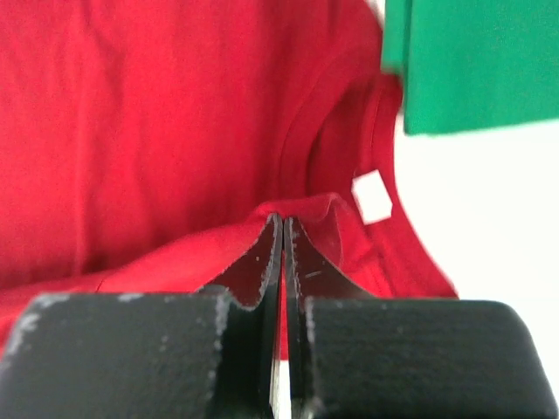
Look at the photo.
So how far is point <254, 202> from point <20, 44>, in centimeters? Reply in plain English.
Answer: I'd say 22.9 cm.
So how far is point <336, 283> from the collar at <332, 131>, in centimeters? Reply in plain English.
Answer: I'd say 17.7 cm.
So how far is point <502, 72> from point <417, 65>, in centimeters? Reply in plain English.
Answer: I'd say 4.0 cm.
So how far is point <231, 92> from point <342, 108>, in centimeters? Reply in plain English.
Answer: I'd say 8.2 cm.
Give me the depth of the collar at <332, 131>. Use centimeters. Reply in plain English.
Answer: I'd say 24.1 cm.
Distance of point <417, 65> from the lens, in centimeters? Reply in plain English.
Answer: Looks like 17.7 cm.
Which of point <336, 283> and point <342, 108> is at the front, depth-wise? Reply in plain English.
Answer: point <336, 283>
